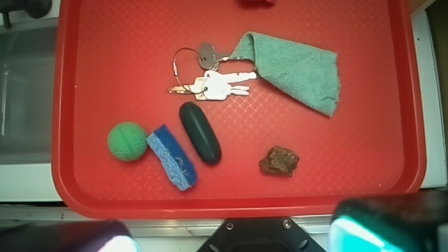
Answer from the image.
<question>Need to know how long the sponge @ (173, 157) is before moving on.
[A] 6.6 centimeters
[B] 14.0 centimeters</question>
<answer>A</answer>
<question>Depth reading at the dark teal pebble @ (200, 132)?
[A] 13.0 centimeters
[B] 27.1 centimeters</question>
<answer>B</answer>
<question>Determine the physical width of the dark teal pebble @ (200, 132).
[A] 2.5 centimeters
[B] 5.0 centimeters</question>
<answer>A</answer>
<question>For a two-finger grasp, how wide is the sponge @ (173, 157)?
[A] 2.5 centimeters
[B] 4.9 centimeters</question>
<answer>A</answer>
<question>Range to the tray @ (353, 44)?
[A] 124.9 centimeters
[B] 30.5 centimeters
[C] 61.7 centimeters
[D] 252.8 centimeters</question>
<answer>B</answer>
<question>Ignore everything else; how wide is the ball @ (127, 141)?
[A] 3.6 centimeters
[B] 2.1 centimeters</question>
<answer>A</answer>
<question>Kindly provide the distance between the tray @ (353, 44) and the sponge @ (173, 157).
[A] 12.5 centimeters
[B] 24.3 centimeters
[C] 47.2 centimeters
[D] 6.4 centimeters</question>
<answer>B</answer>
